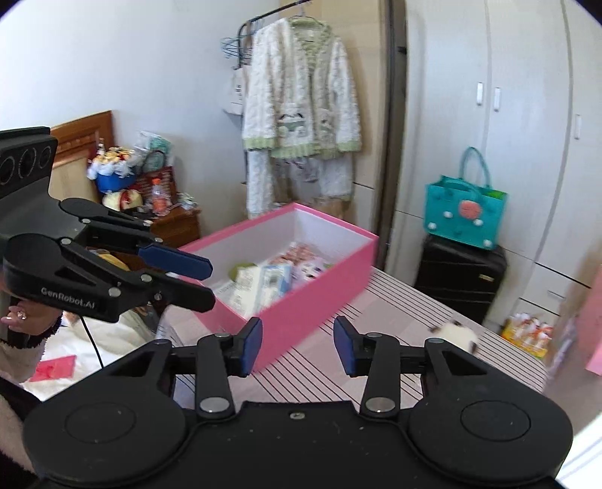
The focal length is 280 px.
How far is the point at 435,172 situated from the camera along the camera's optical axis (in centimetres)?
104.3

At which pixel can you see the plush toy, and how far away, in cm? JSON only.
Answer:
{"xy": [455, 333], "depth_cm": 33.6}

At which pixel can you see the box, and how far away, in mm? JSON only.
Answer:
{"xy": [316, 297], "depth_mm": 395}

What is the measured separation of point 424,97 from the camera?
3.028 feet

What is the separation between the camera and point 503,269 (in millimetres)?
818

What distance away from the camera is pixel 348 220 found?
161.4cm

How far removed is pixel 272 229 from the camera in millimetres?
572

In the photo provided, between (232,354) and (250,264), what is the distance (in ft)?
1.454

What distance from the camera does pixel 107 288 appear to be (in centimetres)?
12.6

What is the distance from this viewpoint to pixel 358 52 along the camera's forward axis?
1.084 metres

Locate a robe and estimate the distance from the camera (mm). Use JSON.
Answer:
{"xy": [301, 98], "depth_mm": 1026}

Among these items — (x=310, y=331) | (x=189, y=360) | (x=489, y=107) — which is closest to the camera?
(x=189, y=360)

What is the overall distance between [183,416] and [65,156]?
1.513 meters

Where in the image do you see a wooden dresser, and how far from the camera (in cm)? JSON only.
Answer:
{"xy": [166, 222], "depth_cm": 116.9}

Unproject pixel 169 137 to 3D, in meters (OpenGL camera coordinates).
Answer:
(-0.704, 0.684, -1.339)

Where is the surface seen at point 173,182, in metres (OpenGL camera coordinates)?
(-0.604, 0.388, -1.253)

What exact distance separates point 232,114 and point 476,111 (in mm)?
1335

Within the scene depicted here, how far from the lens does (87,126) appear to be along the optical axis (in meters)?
0.972

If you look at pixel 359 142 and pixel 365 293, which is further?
pixel 359 142

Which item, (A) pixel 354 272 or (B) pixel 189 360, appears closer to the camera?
(B) pixel 189 360

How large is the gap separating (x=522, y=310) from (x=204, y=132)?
192.3 centimetres
